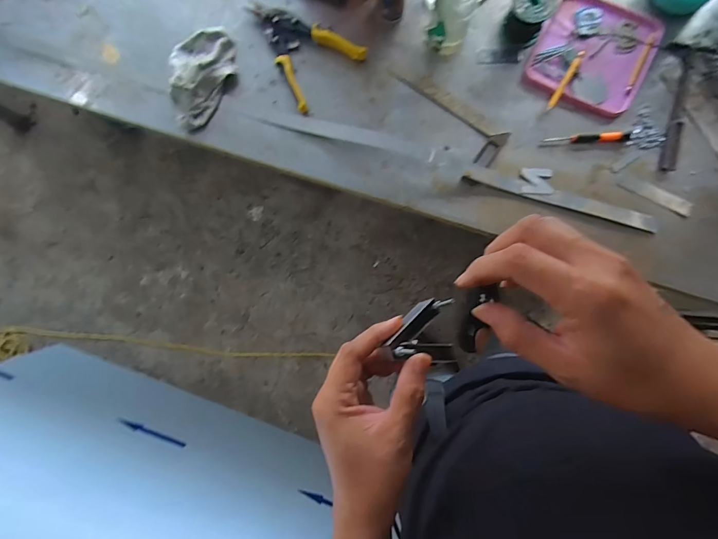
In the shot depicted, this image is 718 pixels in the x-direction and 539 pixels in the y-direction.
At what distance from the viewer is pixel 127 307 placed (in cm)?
145.6

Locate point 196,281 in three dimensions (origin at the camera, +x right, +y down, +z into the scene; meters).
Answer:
(-0.616, 0.046, 1.435)

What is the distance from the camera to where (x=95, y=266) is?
1.48 m

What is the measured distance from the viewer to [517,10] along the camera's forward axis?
619 mm

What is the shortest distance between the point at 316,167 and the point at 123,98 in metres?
0.39

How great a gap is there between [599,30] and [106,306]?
1.72 m

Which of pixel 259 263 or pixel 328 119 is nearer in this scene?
pixel 328 119

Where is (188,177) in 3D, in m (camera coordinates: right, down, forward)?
(-0.639, -0.344, 1.416)

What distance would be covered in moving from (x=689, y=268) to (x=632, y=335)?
61.2cm

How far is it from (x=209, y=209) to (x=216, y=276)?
0.26 m

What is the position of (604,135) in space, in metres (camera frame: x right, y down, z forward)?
(0.420, -0.231, 0.649)

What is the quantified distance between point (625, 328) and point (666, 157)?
623 millimetres

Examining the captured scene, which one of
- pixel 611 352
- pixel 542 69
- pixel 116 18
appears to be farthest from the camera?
pixel 116 18

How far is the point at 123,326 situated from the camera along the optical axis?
145.7 cm

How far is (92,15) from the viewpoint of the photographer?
28.73 inches

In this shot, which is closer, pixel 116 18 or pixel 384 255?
pixel 116 18

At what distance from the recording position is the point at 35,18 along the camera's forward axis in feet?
2.38

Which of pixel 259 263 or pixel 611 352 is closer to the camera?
pixel 611 352

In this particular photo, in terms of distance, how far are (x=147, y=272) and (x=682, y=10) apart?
1651 millimetres

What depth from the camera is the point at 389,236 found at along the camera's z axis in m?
1.42

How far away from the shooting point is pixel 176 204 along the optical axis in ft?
5.07

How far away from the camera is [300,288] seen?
142.2cm

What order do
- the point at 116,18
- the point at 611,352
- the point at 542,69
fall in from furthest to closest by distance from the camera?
the point at 116,18, the point at 542,69, the point at 611,352
